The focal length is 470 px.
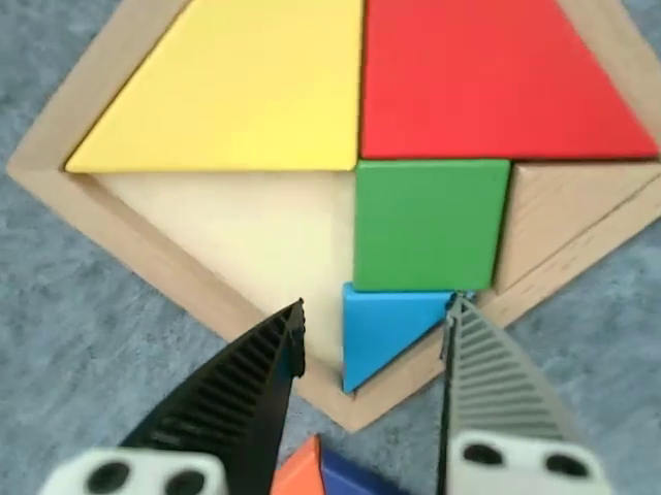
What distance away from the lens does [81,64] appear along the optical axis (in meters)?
0.098

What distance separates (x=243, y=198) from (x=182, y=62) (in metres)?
0.033

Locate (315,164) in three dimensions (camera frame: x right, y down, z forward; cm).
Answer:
(-0.3, -1.9, 10.4)

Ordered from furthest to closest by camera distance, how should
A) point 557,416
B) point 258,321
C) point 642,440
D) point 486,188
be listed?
point 642,440
point 258,321
point 486,188
point 557,416

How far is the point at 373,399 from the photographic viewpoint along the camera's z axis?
0.461 feet

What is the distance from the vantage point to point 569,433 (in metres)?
0.077

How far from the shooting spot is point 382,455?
0.510 feet

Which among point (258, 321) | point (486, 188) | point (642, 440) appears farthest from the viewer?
point (642, 440)

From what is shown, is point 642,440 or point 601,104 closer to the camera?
point 601,104

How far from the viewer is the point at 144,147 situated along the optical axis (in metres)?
0.104

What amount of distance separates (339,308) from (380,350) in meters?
0.016

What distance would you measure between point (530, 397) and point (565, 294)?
0.052m

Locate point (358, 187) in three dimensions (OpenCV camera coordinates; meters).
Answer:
(0.006, -0.014, 0.107)

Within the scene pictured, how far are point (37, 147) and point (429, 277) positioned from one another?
3.82 inches

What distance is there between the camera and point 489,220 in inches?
4.38

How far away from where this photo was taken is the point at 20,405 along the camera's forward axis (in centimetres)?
14.8

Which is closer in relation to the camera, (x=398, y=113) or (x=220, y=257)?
(x=398, y=113)

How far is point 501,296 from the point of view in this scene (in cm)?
12.3

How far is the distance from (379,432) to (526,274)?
0.232 feet

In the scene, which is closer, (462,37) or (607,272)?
(462,37)

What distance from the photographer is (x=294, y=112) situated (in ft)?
0.329

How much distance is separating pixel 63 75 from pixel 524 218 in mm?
111

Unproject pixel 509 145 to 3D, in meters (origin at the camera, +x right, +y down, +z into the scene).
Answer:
(0.039, -0.023, 0.103)
